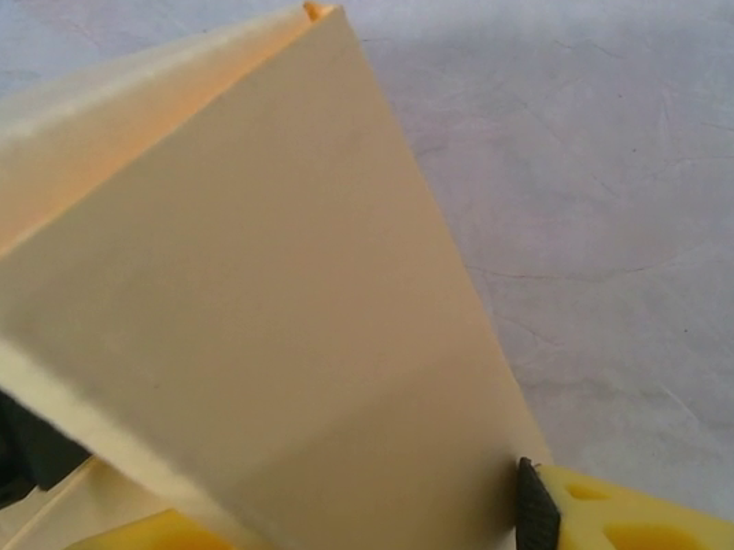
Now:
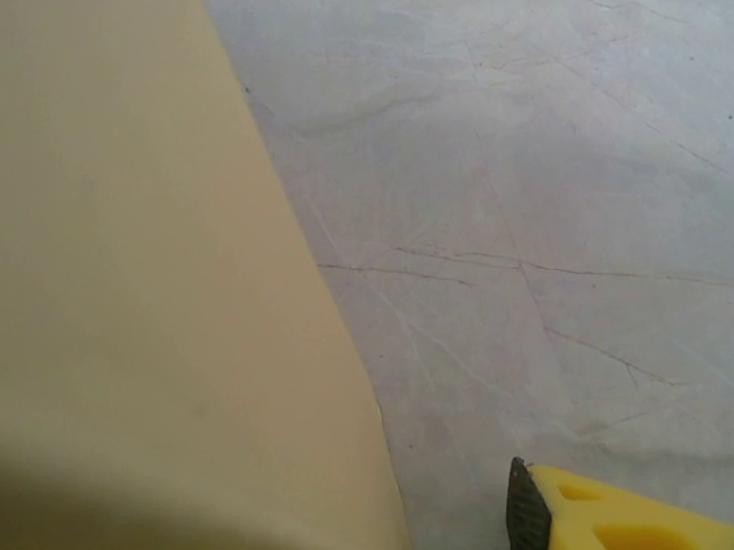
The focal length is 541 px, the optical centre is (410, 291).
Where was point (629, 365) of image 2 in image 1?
[534, 333]
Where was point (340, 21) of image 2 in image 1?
[385, 80]
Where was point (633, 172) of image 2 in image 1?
[560, 201]
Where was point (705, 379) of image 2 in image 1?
[574, 340]
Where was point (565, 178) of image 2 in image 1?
[518, 209]
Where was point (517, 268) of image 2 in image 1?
[483, 274]
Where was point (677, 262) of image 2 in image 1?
[574, 267]
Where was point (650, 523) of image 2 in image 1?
on the gripper
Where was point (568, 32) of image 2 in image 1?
[537, 77]
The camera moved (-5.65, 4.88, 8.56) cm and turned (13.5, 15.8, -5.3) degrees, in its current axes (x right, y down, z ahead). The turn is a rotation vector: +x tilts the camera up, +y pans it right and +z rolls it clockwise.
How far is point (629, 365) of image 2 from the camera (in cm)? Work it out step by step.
In image 1: (534, 333)
Lens distortion: small
Corrected for the turn = (534, 333) rotated by (-13.5, -15.8, 5.3) degrees = (374, 469)
Parallax in x = 374 − 629 = -255 px
Pixels from centre = 374 − 410 = -36 px
Depth = (focal length × move right − pixels from centre × move ahead) / parallax = (541 × (-5.65) − (-36) × 8.56) / (-255) = (-3056.65 − (-308.16)) / (-255) = -2748.49 / (-255) = 10.8 cm
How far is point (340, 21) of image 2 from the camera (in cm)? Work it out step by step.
In image 1: (385, 80)
Lens distortion: small
Corrected for the turn = (385, 80) rotated by (-13.5, -15.8, 5.3) degrees = (250, 203)
Parallax in y = 203 − 21 = 182 px
Pixels from centre = 203 − 291 = -88 px
Depth = (focal length × move down − pixels from centre × move ahead) / parallax = (541 × 4.88 − (-88) × 8.56) / 182 = (2640.08 − (-753.28)) / 182 = 3393.36 / 182 = 18.6 cm
